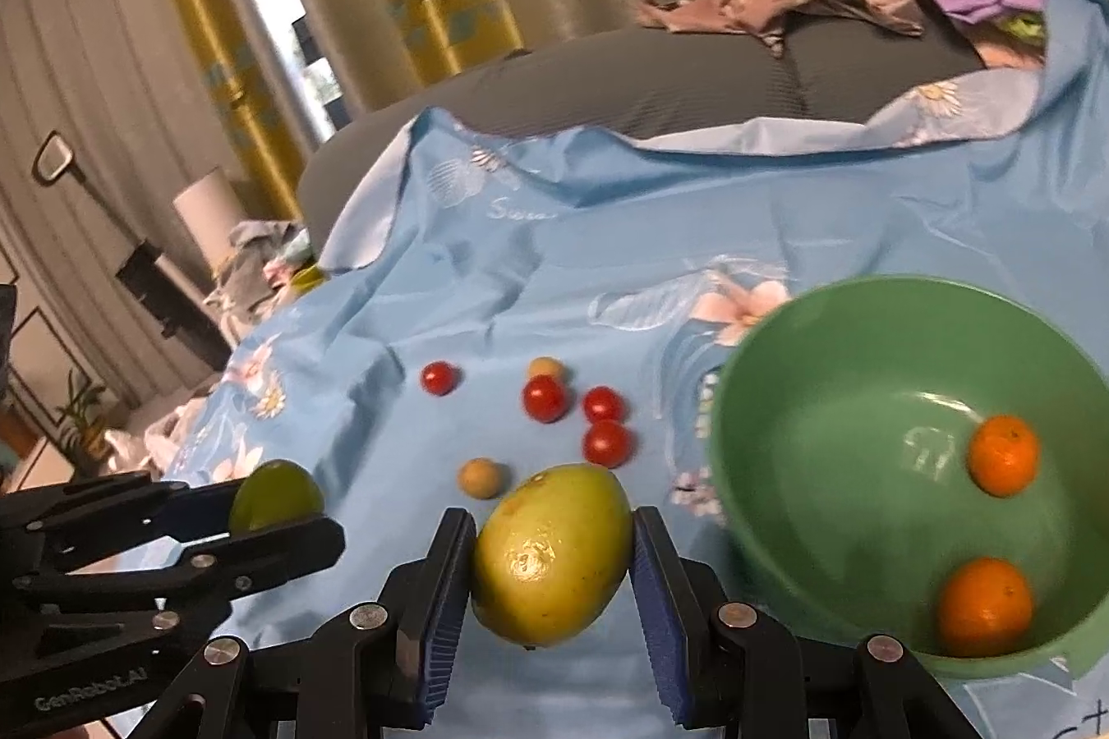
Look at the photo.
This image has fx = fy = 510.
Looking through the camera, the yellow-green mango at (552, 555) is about 10.0cm away.
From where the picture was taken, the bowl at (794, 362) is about 24.2cm away.
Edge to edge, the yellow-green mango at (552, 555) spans 3.2cm.
